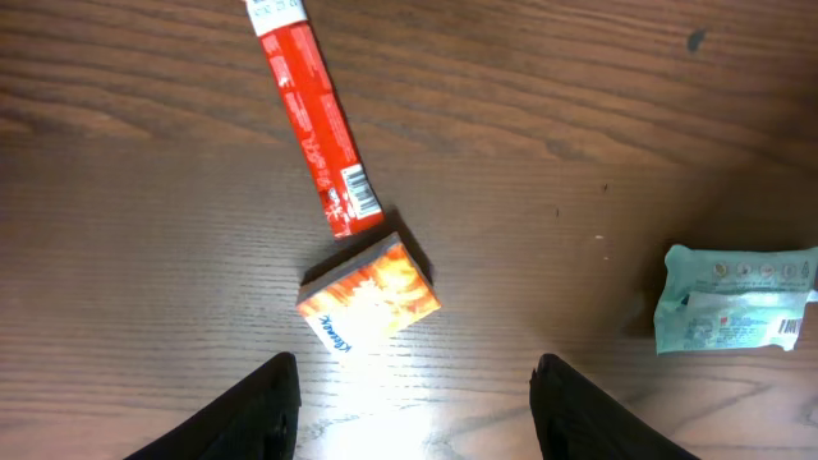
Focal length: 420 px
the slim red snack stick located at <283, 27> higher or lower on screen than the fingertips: higher
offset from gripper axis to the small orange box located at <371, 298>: left 2.4 cm, then down 7.2 cm
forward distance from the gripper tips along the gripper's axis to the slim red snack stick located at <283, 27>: 17.9 cm
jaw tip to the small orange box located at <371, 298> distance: 15.2 cm
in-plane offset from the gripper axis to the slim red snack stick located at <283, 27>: left 7.0 cm, then up 7.2 cm
